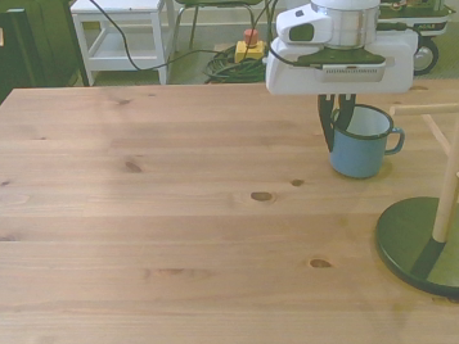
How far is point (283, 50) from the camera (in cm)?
65.4
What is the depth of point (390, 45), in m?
0.66
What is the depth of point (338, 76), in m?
0.68
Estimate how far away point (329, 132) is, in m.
0.73
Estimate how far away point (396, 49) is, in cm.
66.2
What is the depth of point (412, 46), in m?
0.66
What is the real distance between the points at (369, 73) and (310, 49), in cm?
9.3
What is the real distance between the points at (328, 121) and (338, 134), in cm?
2.7
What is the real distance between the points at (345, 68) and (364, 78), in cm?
3.1
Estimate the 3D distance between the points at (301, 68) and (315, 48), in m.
0.04
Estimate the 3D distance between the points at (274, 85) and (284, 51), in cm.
5.2
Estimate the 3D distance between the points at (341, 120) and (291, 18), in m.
0.17
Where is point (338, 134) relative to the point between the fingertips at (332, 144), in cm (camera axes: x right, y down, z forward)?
0.5, -1.6, -2.1
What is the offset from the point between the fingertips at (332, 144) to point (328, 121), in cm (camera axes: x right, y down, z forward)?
-1.1, -3.4, -3.2
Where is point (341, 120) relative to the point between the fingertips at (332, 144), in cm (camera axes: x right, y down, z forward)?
0.7, -3.6, -3.2
